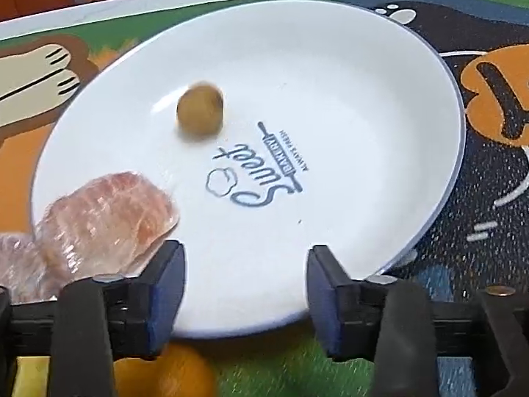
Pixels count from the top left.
Query: For a two-finger grasp, how wide is the small brown round fruit near (x=200, y=106)?
A: 1.2 centimeters
B: 2.5 centimeters
C: 0.6 centimeters
D: 0.3 centimeters
Result: B: 2.5 centimeters
Query: How far is the small brown round fruit near (x=200, y=106) from the white plate near (x=339, y=146)?
A: 7.6 centimeters
B: 24.4 centimeters
C: 13.6 centimeters
D: 4.3 centimeters
Result: A: 7.6 centimeters
